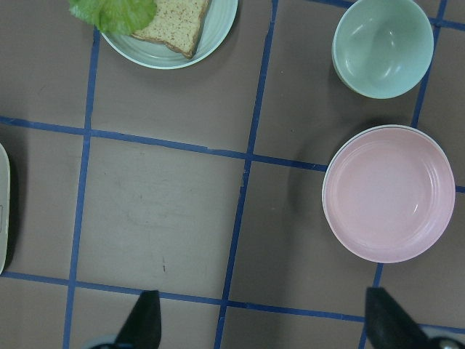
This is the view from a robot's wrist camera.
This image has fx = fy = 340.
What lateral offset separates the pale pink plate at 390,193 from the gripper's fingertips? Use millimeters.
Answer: 229mm right
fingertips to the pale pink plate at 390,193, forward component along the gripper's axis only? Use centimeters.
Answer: Approx. 36.9cm
